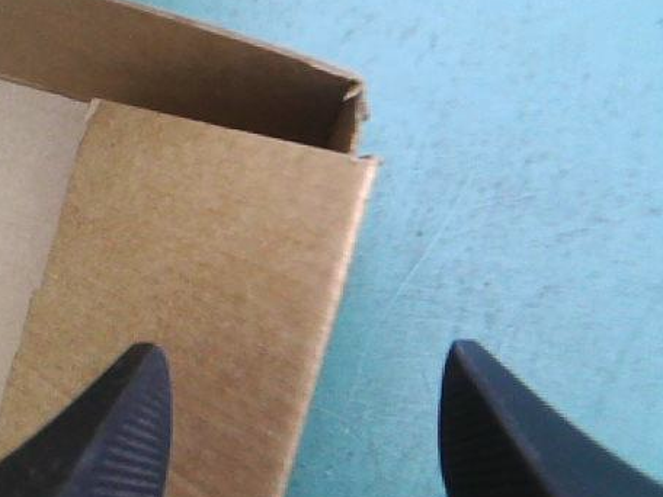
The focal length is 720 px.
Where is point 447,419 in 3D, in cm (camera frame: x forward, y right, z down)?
(11.7, 1.8, 2.7)

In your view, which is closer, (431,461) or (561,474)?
(561,474)

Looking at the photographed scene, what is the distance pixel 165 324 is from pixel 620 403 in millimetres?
183

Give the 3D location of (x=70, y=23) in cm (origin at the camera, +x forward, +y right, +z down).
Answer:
(18.1, -6.8, -5.8)

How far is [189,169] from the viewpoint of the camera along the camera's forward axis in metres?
0.182

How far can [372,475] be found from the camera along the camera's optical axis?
0.274 meters

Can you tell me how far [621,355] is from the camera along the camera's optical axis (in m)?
0.279

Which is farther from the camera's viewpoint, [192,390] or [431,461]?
[431,461]

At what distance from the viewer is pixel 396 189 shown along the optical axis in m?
0.269

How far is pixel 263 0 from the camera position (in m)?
0.260

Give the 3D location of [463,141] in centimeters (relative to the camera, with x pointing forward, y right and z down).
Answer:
(27.0, 4.9, -4.0)

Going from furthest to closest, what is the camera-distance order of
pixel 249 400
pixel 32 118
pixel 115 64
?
1. pixel 32 118
2. pixel 115 64
3. pixel 249 400

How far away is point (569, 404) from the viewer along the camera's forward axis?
0.278 metres

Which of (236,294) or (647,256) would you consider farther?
(647,256)

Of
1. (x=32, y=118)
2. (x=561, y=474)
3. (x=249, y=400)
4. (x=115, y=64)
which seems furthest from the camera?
(x=32, y=118)

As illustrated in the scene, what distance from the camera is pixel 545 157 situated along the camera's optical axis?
27.3 centimetres

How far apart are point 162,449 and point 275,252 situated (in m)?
0.058

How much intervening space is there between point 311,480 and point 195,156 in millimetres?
144

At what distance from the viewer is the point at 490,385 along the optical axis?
0.103 meters

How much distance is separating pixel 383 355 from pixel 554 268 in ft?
0.236

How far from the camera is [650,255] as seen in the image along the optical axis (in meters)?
0.278

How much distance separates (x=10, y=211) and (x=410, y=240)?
147mm

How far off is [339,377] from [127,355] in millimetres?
166
